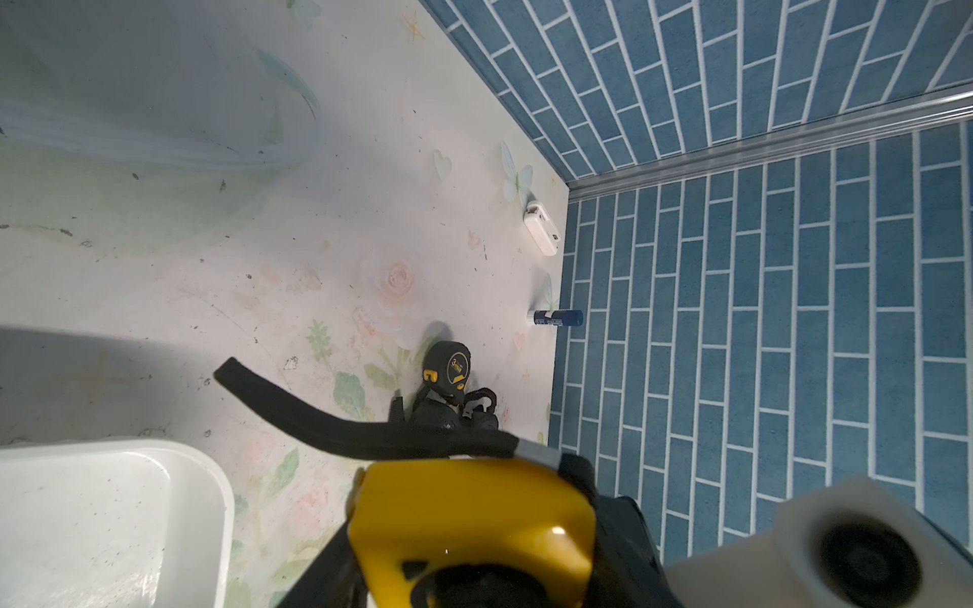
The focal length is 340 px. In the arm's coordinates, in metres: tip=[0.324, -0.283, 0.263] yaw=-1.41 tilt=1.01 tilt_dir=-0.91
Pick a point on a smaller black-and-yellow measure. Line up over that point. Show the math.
Smaller black-and-yellow measure: at (445, 369)
Spot straight below the gripper: (186, 393)
Error right in the picture ≈ 0.233 m
Error up in the picture ≈ -0.012 m (as if seen from straight overhead; perspective puts the point's pixel above the landing spot)
Picture right, in the arm's axes = (cos(yaw), sin(yaw)) = (cos(-1.41), sin(-1.41)) = (0.160, -0.987)
Picture up, in the arm's axes = (-sin(yaw), cos(yaw)) = (0.987, 0.160)
Move = error right × picture right + error up × picture up = 0.233 × (0.160, -0.987) + (-0.012) × (0.987, 0.160) = (0.025, -0.232) m
Goal = tip + move = (0.324, -0.283) + (0.025, -0.232) = (0.349, -0.515) m
Distance to move = √(0.025² + (-0.232)²) = 0.233 m
Lined up before the move (within 0.02 m)? 0.233 ≥ 0.02, so no
